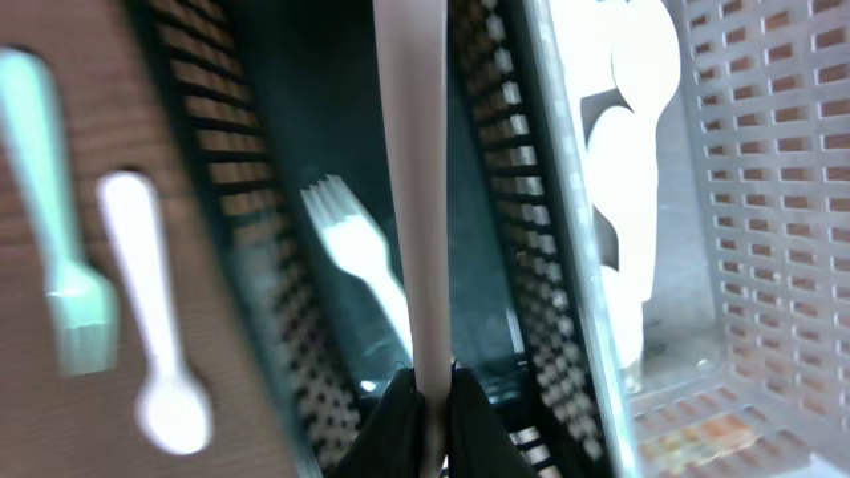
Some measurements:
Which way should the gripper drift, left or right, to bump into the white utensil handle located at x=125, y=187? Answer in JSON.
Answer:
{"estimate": "left"}
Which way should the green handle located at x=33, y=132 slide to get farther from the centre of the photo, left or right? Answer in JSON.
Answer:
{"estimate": "left"}
